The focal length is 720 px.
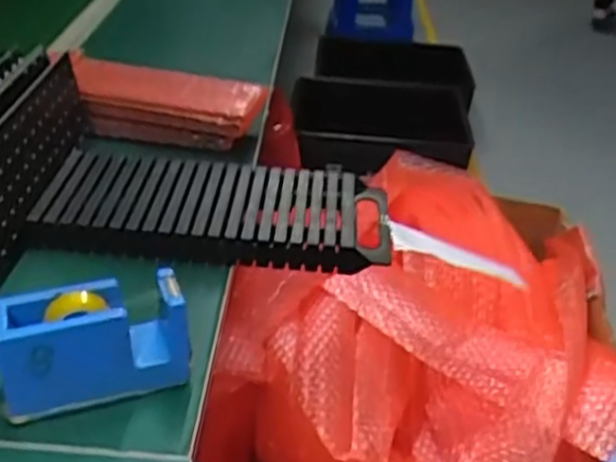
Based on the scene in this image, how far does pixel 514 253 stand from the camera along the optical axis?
3.473ft

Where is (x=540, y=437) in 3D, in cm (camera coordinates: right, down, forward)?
(23.1, 20.5, 70.9)

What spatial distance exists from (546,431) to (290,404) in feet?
0.898

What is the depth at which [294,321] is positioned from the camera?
0.877m

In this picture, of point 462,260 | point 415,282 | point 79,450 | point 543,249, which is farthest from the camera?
point 543,249

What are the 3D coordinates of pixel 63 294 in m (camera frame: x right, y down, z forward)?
(-0.169, 0.044, 0.494)

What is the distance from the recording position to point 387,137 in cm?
200.8

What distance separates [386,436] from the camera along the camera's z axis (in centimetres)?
73.8

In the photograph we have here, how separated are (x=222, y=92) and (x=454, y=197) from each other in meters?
0.404

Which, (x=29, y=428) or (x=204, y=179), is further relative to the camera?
(x=204, y=179)

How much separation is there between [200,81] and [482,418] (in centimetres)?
52.2

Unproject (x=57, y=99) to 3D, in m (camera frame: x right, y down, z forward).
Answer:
(-0.261, -0.136, 0.744)

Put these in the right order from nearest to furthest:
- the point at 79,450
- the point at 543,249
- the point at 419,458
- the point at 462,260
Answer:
the point at 79,450 < the point at 462,260 < the point at 419,458 < the point at 543,249

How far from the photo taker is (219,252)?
25.76 inches

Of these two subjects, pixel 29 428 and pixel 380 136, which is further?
pixel 380 136

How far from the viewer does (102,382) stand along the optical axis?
506mm

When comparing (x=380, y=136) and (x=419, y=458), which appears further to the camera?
(x=380, y=136)

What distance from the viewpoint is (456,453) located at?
78.6cm

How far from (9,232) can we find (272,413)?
1.161ft

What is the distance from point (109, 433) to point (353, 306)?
1.437 feet

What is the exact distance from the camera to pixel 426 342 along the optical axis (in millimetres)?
843

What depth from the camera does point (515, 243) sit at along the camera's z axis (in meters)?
1.054

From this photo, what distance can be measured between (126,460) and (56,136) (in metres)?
0.384
